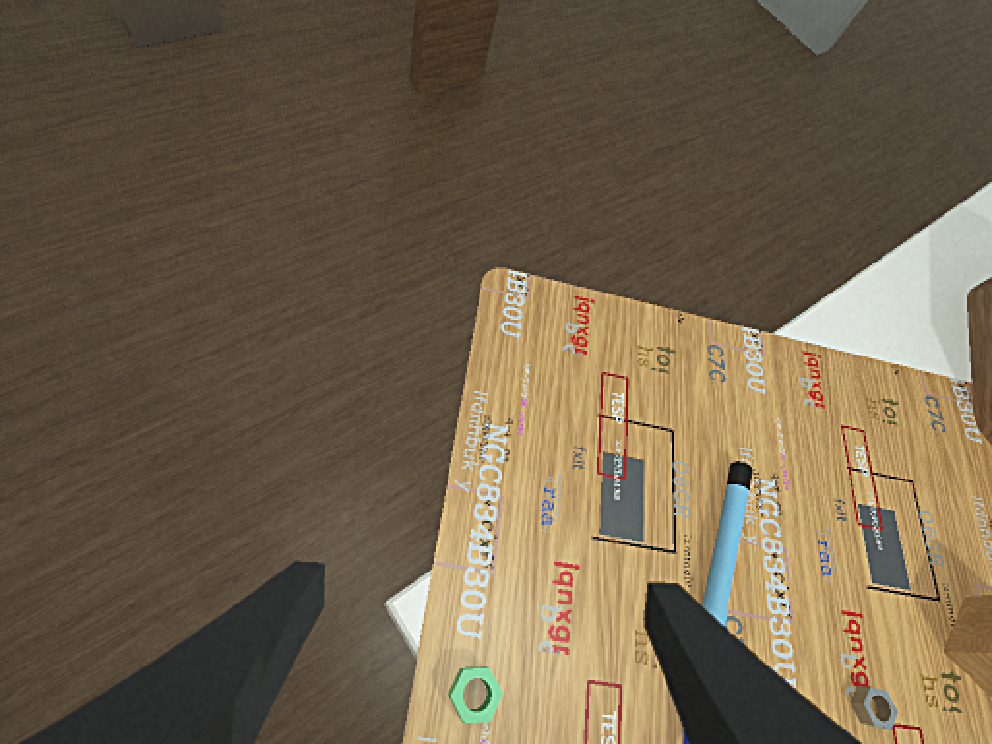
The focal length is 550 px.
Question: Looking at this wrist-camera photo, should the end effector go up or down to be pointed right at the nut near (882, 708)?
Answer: Down

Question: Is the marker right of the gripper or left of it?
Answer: Right

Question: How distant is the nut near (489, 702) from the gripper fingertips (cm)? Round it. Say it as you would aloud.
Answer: Fifteen centimetres

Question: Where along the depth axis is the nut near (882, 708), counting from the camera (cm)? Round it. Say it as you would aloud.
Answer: Twenty-seven centimetres

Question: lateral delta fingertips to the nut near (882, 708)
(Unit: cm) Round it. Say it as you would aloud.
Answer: Nineteen centimetres to the right

